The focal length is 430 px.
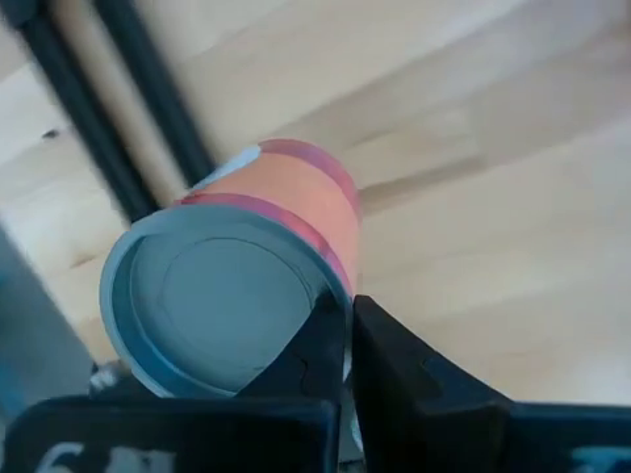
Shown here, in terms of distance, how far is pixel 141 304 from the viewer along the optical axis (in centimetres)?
11.7

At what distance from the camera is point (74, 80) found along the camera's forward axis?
0.266 metres

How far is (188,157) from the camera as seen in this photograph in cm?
27.9

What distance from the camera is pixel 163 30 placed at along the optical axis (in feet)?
0.865

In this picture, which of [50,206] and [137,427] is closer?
[137,427]

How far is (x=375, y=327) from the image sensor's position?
8.5 cm

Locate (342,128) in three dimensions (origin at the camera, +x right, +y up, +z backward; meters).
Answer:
(0.017, 0.069, -0.272)

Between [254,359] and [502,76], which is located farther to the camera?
[502,76]

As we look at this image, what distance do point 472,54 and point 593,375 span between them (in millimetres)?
244

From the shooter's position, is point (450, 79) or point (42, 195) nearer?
point (450, 79)

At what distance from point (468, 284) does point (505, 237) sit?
41 millimetres

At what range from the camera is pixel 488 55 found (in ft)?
0.808

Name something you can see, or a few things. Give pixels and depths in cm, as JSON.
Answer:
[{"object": "pink can", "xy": [241, 281], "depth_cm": 11.2}]

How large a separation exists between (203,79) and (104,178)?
0.313 ft

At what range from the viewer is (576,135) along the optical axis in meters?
0.256

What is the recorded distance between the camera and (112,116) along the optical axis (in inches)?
11.11

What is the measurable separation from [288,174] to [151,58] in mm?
192

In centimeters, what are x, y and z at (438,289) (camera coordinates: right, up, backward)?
(8.7, -3.8, -30.5)
